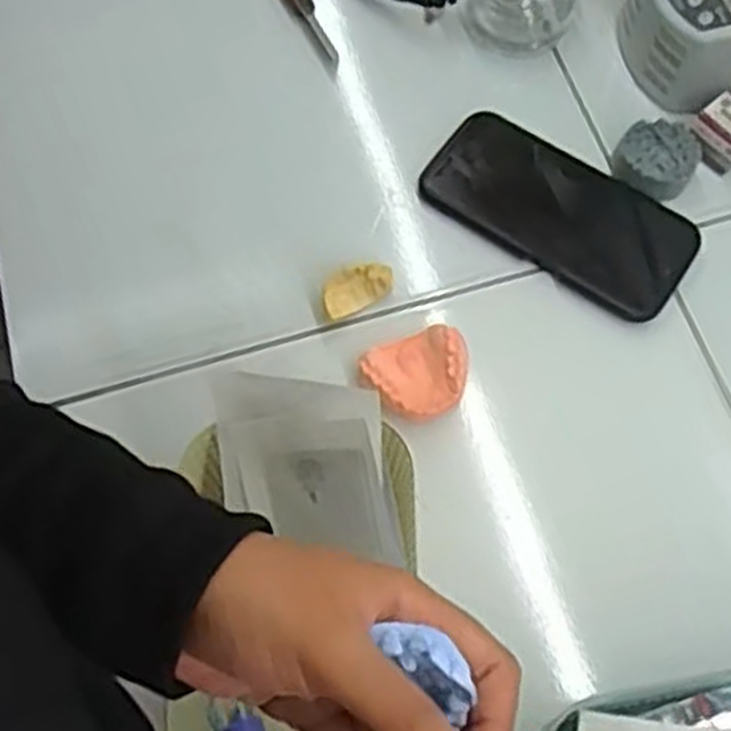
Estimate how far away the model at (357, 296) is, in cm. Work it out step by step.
Edge pixels: (321, 302), (393, 277)
Actual span across the line of sight ≈ 4.6 cm
Span in the image = √((393 - 321)² + (302 - 277)²) = 76 px
Focal length ≈ 940 px
Depth = focal length · actual span / span in the image = 940 · 4.6 / 76 = 56.9 cm
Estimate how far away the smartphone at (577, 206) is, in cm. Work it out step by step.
Edge pixels: (440, 147), (678, 287)
Actual span across the line of sight ≈ 17.5 cm
Span in the image = √((678 - 440)² + (287 - 147)²) = 276 px
Depth = focal length · actual span / span in the image = 940 · 17.5 / 276 = 59.6 cm
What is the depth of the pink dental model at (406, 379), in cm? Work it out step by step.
Edge pixels: (357, 370), (469, 370)
Actual span across the line of sight ≈ 6.5 cm
Span in the image = 469 - 357 = 112 px
Depth = focal length · actual span / span in the image = 940 · 6.5 / 112 = 54.6 cm
